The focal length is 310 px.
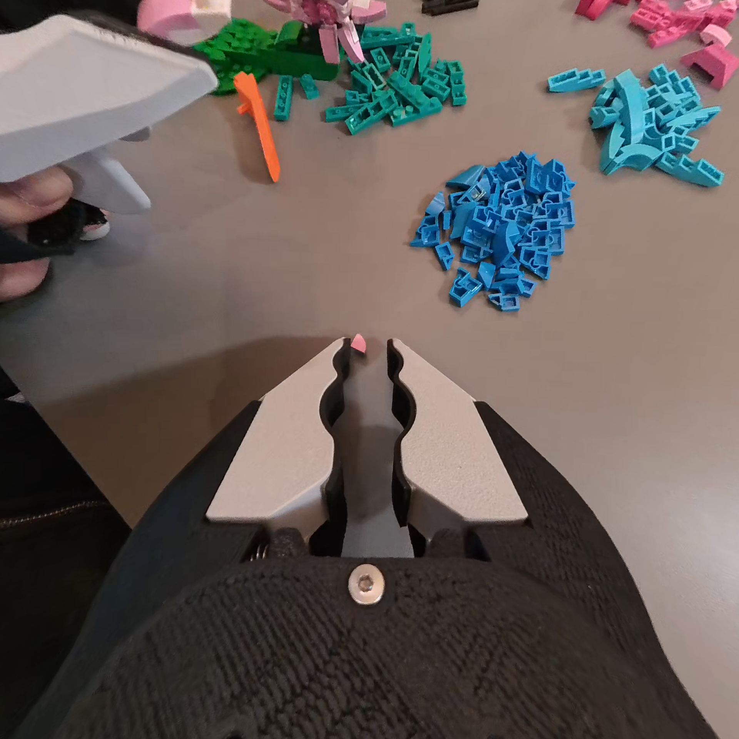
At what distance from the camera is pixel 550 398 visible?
14.9 centimetres

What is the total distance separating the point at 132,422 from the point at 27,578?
8.6 centimetres

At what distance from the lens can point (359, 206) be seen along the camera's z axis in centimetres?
17.9

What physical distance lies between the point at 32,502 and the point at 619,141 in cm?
37.6

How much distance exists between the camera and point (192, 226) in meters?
0.18

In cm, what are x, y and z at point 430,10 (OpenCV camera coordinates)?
(4.2, -24.3, 21.0)

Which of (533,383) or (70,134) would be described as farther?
(533,383)

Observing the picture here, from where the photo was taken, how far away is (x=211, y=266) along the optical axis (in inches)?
6.83

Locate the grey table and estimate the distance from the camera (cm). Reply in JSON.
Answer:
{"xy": [280, 280], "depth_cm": 17.0}

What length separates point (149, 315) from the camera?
0.17 metres

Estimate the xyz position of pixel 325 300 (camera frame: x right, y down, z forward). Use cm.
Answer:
(-2.3, -3.7, 16.6)

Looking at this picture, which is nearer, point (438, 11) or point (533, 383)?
point (533, 383)

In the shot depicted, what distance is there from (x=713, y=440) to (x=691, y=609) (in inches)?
2.84

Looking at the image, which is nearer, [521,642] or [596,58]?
[521,642]

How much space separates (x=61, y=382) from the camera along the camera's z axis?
0.527ft

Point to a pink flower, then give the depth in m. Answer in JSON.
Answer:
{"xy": [329, 42], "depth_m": 0.170}

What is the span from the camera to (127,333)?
16.6 cm

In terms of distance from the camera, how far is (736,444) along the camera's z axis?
0.14m

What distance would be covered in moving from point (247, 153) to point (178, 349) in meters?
0.13
